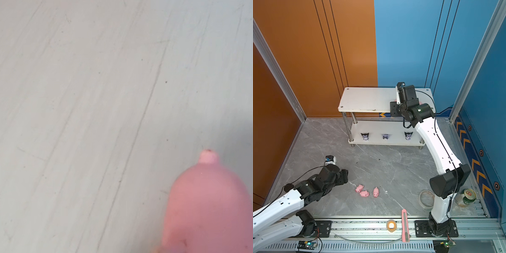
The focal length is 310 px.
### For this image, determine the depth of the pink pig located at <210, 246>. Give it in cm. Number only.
8.2

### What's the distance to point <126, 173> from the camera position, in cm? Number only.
13.0

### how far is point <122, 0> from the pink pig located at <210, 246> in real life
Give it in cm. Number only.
15.2

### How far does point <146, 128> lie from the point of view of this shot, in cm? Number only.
14.0

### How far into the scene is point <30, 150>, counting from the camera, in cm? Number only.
14.8

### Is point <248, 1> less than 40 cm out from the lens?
yep

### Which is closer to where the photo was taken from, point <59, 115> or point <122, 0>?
point <59, 115>

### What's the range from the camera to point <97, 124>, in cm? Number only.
14.8

